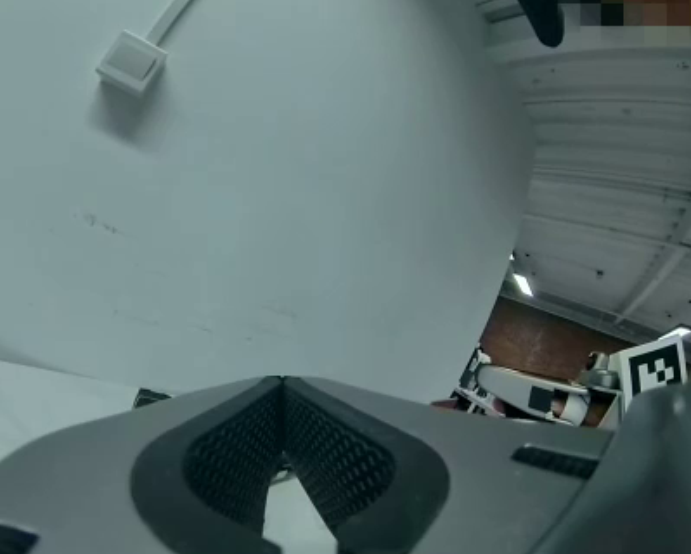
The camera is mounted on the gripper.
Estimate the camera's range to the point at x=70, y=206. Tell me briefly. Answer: Somewhere near 10.4 inches.
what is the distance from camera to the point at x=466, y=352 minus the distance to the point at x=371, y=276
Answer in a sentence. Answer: Depth difference is 31.2 inches.
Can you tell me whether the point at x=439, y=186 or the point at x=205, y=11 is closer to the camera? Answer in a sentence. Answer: The nearer one is the point at x=205, y=11.
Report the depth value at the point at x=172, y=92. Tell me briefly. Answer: Looks like 12.4 inches.
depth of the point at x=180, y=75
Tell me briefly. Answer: 12.3 inches, roughly.
